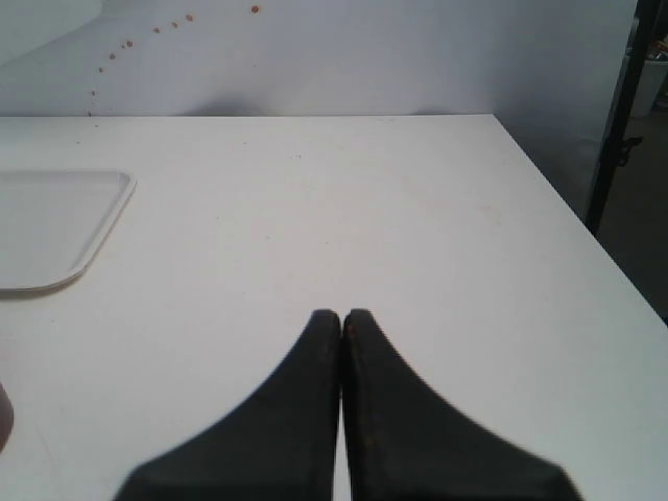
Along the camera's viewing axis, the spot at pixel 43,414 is 12.0 in out.
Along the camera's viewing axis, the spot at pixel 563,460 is 11.3 in out.
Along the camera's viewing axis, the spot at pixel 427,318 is 14.9 in out.
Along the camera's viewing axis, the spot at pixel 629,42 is 26.2 in out.
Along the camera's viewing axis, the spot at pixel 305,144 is 25.0 in out.
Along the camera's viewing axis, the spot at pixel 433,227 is 19.0 in out.
